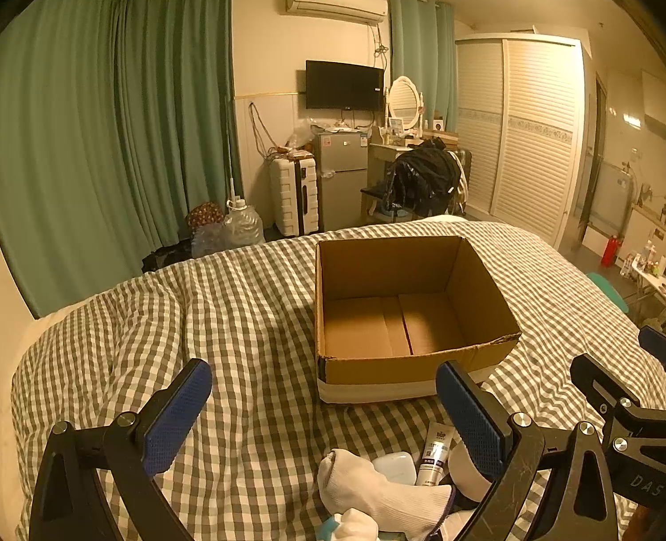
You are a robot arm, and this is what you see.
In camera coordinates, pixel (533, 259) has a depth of 573 mm.
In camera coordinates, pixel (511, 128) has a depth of 1837 mm.
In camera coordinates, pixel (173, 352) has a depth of 286 mm.
